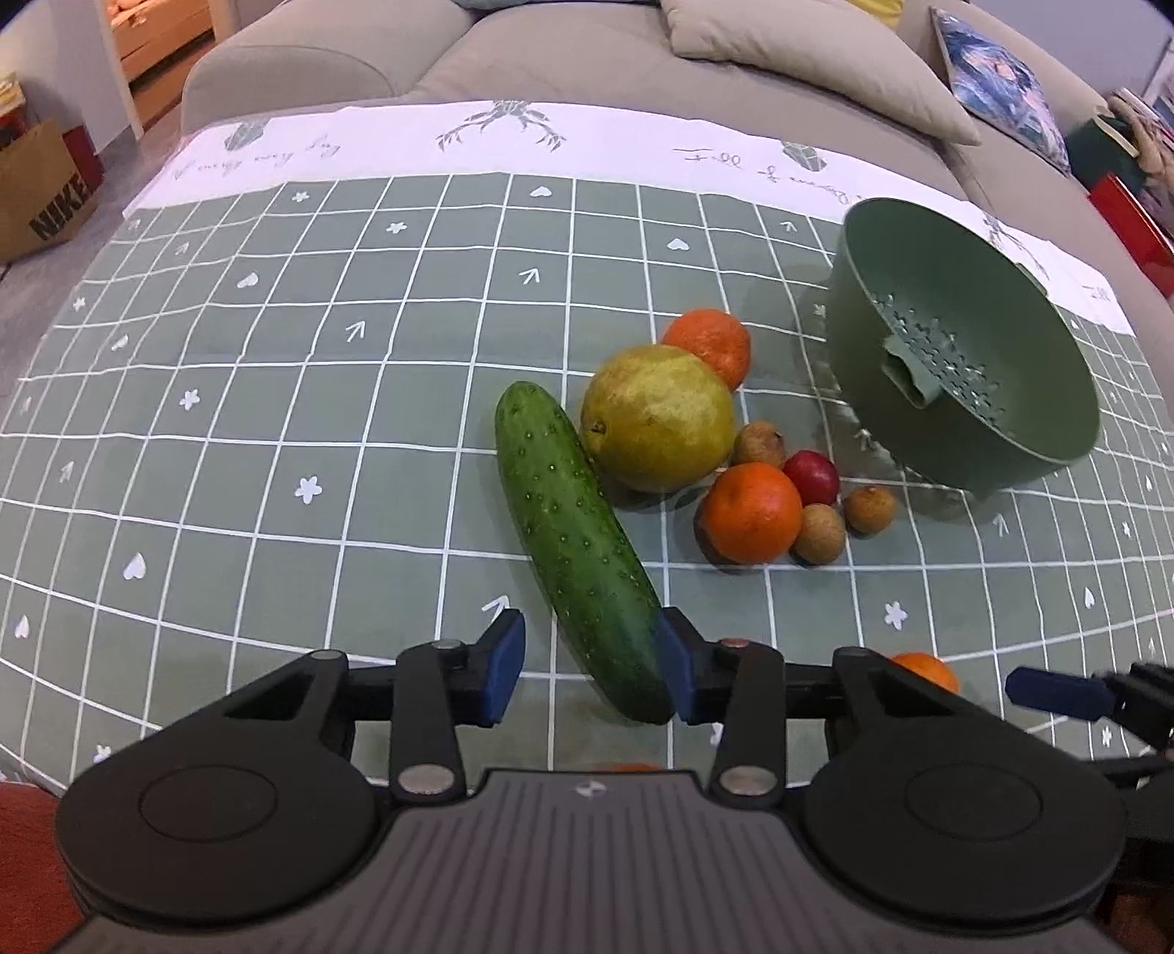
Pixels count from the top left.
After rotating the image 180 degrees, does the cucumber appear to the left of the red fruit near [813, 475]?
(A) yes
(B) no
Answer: (B)
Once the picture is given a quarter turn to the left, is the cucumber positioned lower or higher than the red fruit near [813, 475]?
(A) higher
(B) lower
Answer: (B)
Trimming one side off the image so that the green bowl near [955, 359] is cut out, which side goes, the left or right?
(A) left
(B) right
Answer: (B)
